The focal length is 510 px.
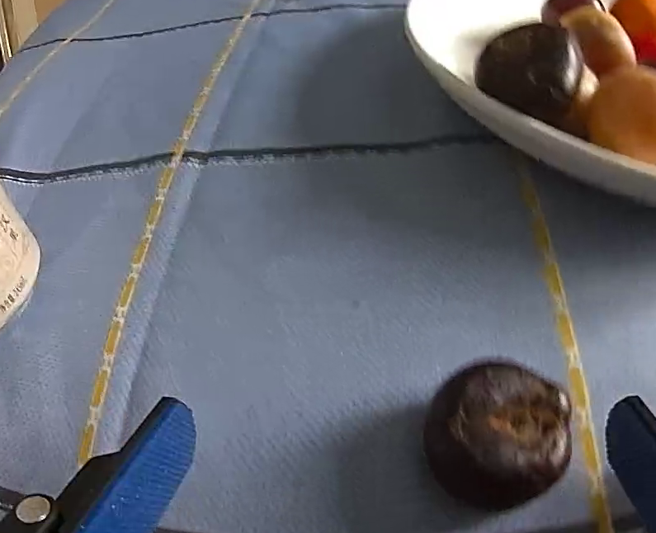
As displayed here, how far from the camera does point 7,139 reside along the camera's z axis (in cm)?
27.1

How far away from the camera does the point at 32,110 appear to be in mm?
288

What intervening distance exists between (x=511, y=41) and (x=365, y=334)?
12.1cm

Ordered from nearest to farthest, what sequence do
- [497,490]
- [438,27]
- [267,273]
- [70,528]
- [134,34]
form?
[70,528] → [497,490] → [267,273] → [438,27] → [134,34]

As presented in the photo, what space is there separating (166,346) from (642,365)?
0.528 feet

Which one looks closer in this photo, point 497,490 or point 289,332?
point 497,490

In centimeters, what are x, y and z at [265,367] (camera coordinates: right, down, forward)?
(-2.1, 3.2, 16.1)

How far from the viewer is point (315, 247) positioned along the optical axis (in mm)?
190

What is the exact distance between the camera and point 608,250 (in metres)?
0.170

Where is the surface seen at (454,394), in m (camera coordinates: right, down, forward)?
(0.032, 0.033, 0.124)

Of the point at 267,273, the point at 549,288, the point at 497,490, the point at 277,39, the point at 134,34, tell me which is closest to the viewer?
the point at 497,490

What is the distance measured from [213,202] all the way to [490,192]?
116 mm

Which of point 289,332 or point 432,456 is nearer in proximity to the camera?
point 432,456

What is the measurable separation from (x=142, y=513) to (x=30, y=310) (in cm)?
13.8

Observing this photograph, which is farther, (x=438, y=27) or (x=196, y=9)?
(x=196, y=9)

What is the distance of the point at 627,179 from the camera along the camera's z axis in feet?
0.489

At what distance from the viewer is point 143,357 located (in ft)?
0.555

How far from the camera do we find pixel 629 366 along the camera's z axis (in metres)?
0.140

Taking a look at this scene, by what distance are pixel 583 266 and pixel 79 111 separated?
0.948ft

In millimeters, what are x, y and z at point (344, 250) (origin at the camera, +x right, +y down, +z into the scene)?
(6, -6, 187)

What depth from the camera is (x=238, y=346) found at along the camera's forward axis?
167 mm

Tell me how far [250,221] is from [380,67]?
128 mm

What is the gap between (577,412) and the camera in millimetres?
135
